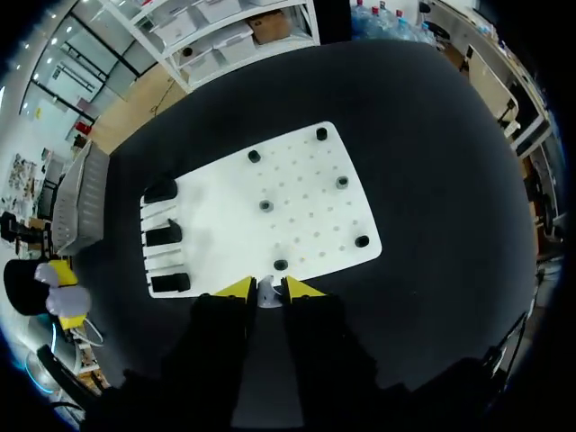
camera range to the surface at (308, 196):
189 mm
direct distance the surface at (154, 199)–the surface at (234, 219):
116 mm
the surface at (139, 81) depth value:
1945 mm
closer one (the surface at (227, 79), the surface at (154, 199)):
the surface at (154, 199)
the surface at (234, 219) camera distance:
203 mm
